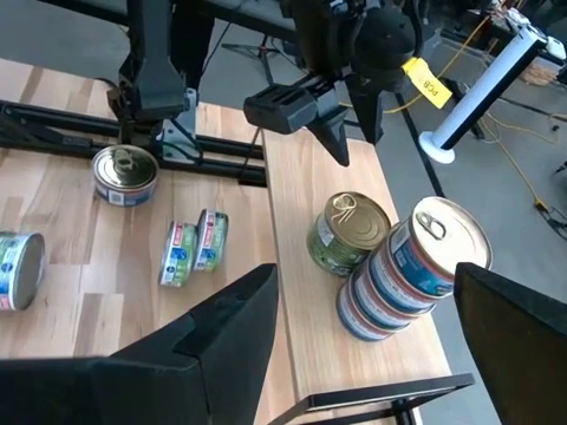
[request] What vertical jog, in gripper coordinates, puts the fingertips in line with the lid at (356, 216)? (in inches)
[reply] 4 in down
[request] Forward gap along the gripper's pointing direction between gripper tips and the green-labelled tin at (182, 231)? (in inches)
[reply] about 14 in
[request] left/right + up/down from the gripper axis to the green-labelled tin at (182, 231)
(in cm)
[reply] 21 cm to the left / 14 cm down
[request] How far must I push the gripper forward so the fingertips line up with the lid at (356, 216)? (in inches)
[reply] about 13 in
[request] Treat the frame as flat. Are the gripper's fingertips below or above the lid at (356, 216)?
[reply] below
